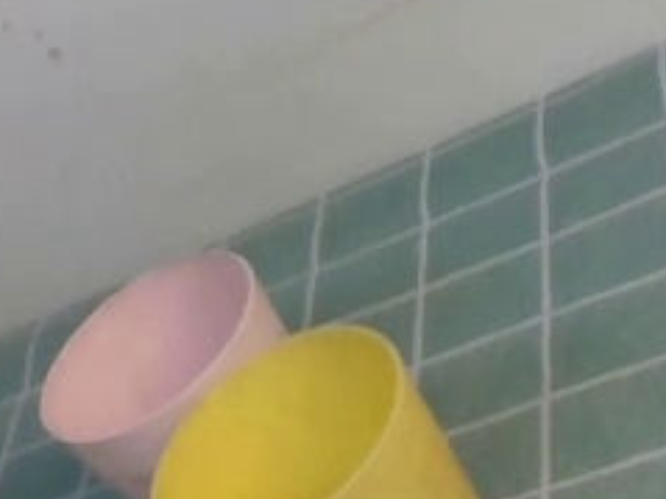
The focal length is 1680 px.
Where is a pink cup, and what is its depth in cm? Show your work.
Position in the image: (188, 319)
Endpoints: (78, 455), (241, 260)
Span in pixels = √((241 − 78)² + (455 − 260)²) = 254 px
Actual span ≈ 8.4 cm
Depth = focal length × actual span ÷ span in pixels = 1680 × 8.4 ÷ 254 = 55.6 cm
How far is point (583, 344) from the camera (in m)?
0.555
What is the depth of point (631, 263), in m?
0.570
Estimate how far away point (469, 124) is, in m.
0.689
